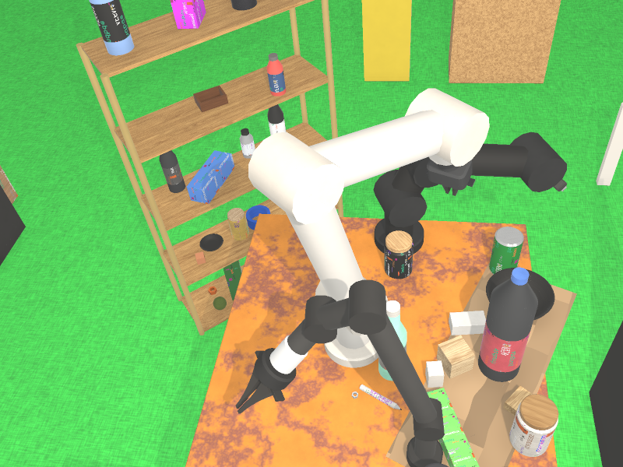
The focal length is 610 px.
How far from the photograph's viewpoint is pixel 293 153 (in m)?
0.933

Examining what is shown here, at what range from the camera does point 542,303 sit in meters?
1.426

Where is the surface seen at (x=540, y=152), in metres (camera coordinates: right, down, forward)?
(0.529, -0.186, 1.405)

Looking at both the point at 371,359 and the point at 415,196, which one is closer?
the point at 371,359

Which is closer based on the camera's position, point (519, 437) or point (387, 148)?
point (387, 148)

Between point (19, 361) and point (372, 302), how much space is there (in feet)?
7.037

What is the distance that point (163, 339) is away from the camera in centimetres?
251.6

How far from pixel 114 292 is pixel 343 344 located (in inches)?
64.99

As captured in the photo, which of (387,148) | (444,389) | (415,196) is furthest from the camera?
(415,196)

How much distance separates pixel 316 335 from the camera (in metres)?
0.967

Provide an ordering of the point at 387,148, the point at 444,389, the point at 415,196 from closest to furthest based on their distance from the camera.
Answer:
1. the point at 387,148
2. the point at 444,389
3. the point at 415,196

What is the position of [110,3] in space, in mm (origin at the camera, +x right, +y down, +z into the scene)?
(-533, -612, 1619)

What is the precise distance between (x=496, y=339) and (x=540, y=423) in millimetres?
178

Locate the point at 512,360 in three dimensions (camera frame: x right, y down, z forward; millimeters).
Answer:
(413, 262, 1255)

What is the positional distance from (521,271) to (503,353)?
20.8 cm

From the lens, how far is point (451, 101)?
109.3 cm

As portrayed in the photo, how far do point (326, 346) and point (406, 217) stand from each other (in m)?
0.375

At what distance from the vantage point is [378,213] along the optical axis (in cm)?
291.5

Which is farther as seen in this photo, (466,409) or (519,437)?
(466,409)

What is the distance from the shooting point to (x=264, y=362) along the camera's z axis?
1.025m

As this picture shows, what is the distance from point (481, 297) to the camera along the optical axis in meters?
1.474

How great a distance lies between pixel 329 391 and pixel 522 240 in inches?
22.52

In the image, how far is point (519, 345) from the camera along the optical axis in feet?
3.994
